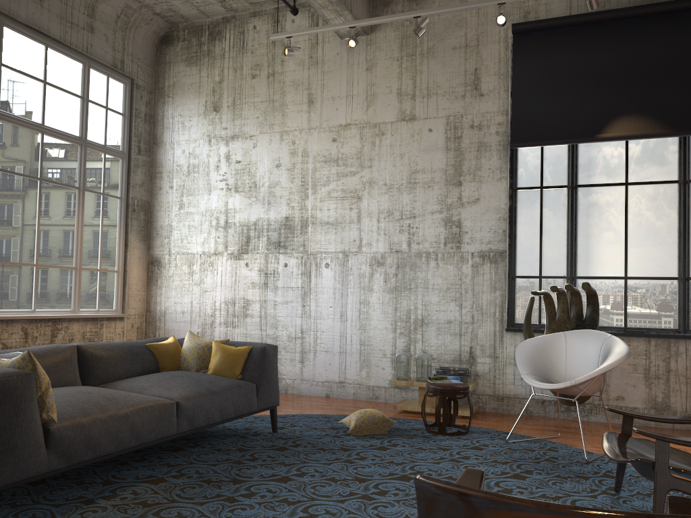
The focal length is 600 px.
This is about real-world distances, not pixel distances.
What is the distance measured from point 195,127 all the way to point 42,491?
19.9 feet

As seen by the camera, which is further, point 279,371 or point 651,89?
point 279,371

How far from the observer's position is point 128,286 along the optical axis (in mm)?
8504

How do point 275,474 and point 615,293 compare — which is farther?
point 615,293

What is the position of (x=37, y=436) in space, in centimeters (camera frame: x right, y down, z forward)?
(-164, 84, 317)

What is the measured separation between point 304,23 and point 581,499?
22.2 ft

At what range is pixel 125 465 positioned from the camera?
14.3 ft

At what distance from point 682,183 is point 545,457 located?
3483 millimetres

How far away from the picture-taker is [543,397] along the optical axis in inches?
264

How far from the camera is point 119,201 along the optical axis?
27.6 ft

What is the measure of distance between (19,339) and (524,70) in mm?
6601

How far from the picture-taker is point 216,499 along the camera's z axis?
366cm

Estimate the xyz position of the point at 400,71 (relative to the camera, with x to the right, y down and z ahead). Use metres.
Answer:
(0.69, -2.60, 7.51)

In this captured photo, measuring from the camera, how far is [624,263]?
6.55 meters

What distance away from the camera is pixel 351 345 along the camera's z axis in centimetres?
760

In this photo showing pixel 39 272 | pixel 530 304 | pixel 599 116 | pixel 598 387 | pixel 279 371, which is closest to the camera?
pixel 598 387

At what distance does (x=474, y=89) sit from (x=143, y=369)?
4.92m

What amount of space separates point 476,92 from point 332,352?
366cm

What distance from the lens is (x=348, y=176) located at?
7.71 meters

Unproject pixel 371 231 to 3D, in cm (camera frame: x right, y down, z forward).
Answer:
(33, -59, 756)

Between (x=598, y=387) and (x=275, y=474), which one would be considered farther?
(x=598, y=387)

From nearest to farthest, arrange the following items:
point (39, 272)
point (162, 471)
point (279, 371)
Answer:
point (162, 471) < point (39, 272) < point (279, 371)

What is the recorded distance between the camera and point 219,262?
27.5 feet
